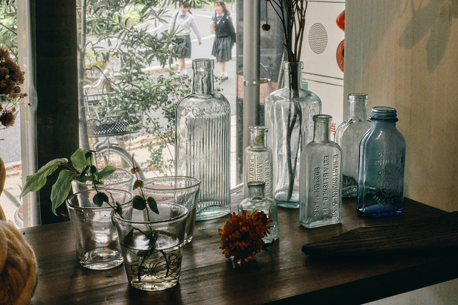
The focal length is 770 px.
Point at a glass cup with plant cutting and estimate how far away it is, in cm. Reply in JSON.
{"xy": [152, 241], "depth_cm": 83.6}
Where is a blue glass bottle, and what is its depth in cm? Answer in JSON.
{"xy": [382, 165], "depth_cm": 103.0}
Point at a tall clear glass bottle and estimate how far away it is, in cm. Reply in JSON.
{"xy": [205, 141], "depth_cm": 103.8}
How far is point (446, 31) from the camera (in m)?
1.037
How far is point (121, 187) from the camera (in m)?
0.921
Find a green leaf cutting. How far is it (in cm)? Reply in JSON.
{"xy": [41, 176], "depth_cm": 90.3}
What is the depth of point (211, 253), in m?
0.927
